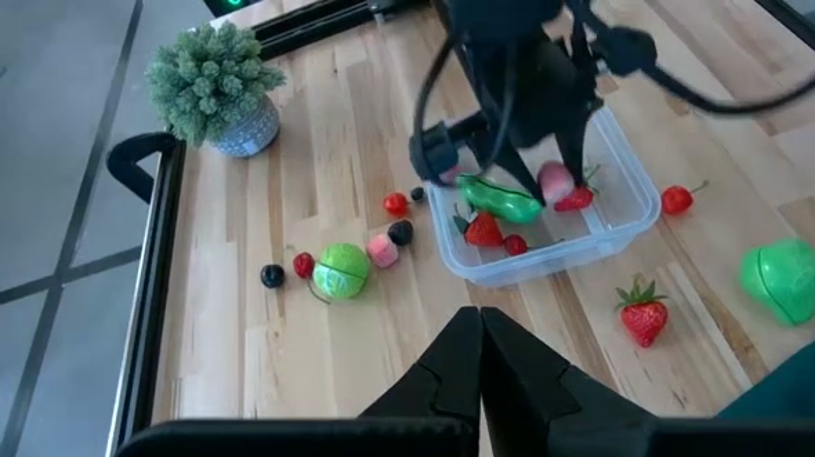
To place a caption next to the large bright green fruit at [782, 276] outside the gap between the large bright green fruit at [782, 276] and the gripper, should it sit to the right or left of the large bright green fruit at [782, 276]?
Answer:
right
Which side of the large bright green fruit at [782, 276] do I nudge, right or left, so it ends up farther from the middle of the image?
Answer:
left
